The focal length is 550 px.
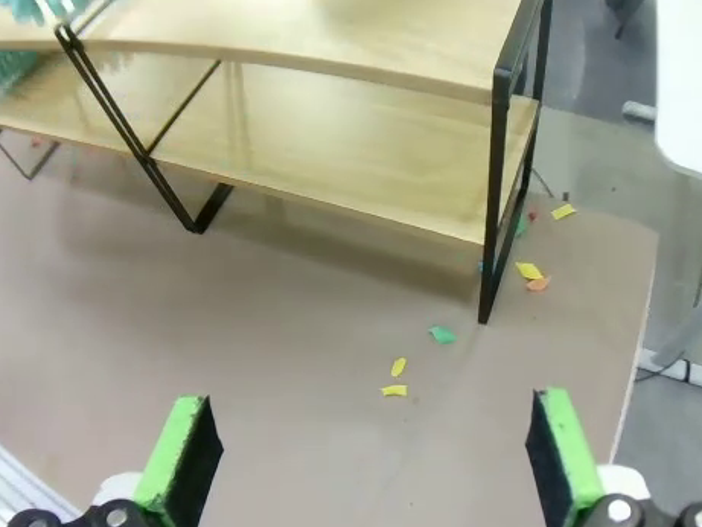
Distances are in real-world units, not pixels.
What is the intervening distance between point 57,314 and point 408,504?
0.548 m

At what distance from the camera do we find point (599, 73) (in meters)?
1.918

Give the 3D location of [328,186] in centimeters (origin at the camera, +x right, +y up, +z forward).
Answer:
(-2.3, 7.6, 54.2)

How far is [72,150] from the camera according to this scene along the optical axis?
0.896 meters

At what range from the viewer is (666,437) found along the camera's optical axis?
4.170 ft

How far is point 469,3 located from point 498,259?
11.76 inches

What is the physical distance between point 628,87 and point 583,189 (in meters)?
0.565

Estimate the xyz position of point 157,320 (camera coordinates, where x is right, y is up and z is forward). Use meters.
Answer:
(-0.252, -0.074, 0.684)

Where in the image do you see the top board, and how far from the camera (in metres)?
(369, 0), 0.397 metres

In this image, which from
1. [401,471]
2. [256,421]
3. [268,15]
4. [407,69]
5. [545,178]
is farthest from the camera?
[545,178]

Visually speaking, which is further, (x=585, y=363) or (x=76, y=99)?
(x=76, y=99)

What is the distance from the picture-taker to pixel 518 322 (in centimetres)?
60.6

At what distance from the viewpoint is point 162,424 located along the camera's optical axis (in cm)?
61.1

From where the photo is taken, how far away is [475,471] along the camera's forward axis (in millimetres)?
532

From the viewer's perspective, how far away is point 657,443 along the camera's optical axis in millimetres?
1268

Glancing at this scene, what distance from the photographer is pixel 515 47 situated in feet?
1.093

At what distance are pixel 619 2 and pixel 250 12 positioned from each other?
2068 mm

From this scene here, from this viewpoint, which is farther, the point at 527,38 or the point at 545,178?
the point at 545,178
